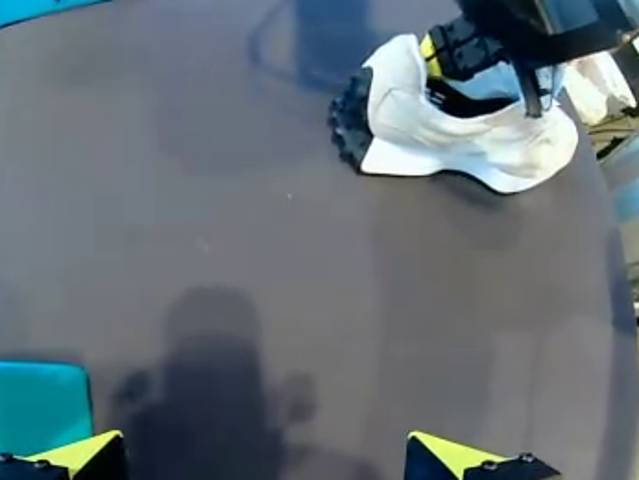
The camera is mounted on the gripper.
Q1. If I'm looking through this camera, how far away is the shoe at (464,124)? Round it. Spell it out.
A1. twenty-eight centimetres

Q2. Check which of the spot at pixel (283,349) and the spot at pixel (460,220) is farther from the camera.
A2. the spot at pixel (460,220)

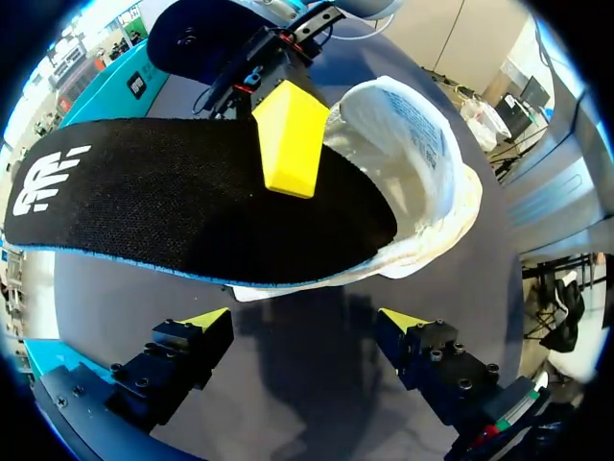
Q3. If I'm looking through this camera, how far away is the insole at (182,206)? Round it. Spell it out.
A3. five centimetres

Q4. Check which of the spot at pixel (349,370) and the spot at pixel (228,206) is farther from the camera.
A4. the spot at pixel (349,370)

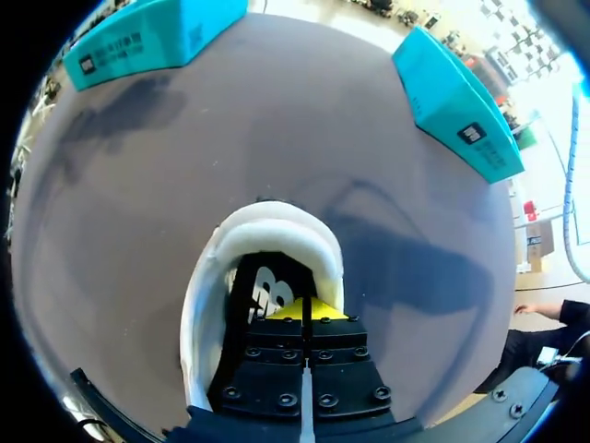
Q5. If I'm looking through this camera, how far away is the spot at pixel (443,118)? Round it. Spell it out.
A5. twenty-four centimetres

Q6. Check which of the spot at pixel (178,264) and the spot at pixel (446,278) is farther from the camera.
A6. the spot at pixel (446,278)

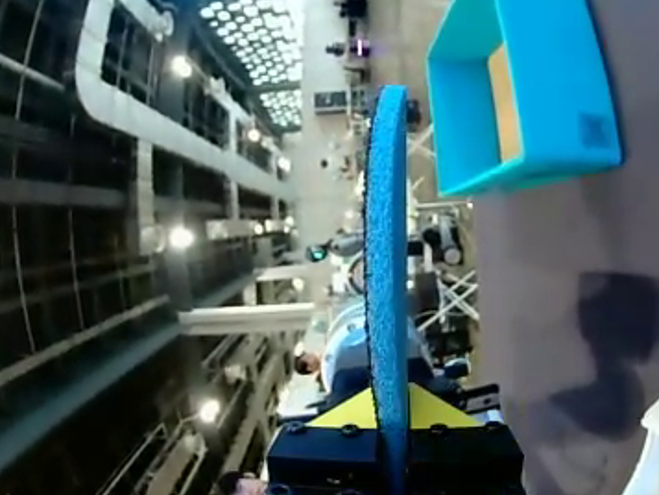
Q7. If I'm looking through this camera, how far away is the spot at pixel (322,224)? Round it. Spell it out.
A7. seven hundred seventeen centimetres

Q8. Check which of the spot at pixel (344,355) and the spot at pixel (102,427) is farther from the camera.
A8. the spot at pixel (102,427)

